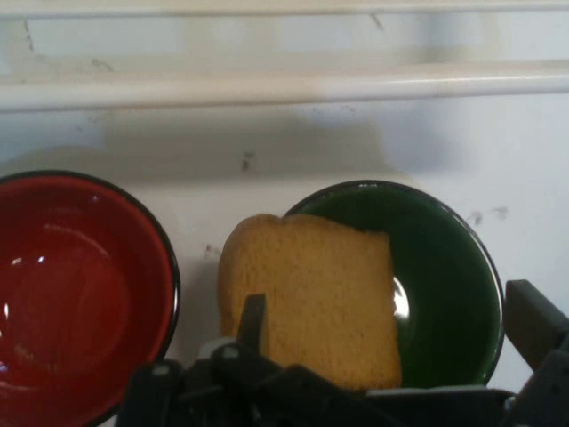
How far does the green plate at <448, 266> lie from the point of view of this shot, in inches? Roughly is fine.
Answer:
14 in
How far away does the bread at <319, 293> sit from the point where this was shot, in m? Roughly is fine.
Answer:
0.32 m
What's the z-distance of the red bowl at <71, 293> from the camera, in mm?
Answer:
363 mm
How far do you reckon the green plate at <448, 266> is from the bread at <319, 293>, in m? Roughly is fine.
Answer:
0.10 m
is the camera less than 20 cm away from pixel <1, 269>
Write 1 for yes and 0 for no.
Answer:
0
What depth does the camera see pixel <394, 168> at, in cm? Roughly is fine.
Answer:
42 cm
